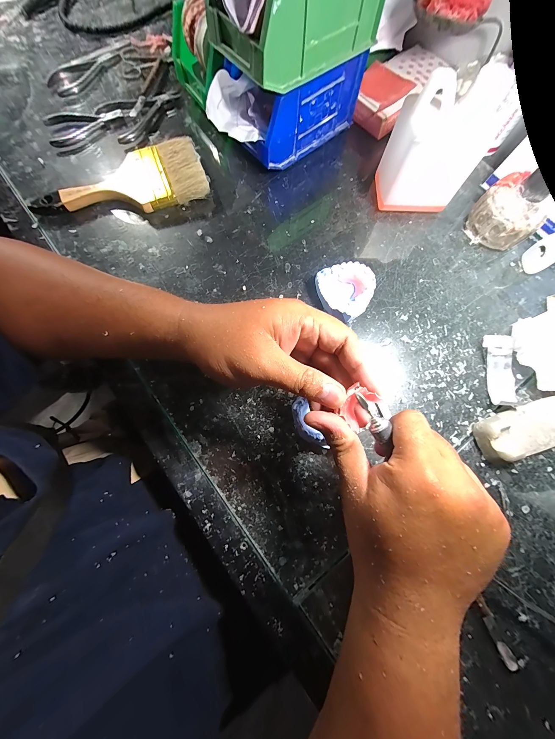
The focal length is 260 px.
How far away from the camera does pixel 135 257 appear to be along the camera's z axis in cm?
33.0

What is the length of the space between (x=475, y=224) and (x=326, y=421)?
34.9 cm

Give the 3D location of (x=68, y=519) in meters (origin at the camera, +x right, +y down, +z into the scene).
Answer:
(-0.171, 0.123, 0.212)

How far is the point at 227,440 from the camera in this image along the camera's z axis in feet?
0.906

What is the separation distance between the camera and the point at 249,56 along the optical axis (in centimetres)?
25.5

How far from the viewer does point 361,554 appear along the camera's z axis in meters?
0.183

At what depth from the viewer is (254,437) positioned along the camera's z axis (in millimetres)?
277

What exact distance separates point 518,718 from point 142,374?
0.471 meters

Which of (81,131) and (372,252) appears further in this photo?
(81,131)

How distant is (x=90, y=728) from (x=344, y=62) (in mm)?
608

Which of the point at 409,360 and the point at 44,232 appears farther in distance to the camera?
the point at 44,232

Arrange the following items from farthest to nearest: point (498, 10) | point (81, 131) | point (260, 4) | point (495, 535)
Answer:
point (81, 131) → point (498, 10) → point (260, 4) → point (495, 535)

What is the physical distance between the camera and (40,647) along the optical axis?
0.153m

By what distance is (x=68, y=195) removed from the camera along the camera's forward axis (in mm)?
335

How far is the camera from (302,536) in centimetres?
25.5

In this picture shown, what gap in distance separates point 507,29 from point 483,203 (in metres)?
0.213

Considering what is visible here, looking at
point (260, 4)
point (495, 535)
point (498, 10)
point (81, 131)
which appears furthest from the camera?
point (81, 131)

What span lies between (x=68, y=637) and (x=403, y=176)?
50.7cm

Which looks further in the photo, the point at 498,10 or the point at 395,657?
the point at 498,10

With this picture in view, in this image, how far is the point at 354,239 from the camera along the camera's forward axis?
0.343 meters

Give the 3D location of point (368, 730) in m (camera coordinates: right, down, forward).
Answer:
(0.055, 0.218, 0.157)

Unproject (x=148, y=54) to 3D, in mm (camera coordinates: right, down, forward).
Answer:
(-210, -512, 422)

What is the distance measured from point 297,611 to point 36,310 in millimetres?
355
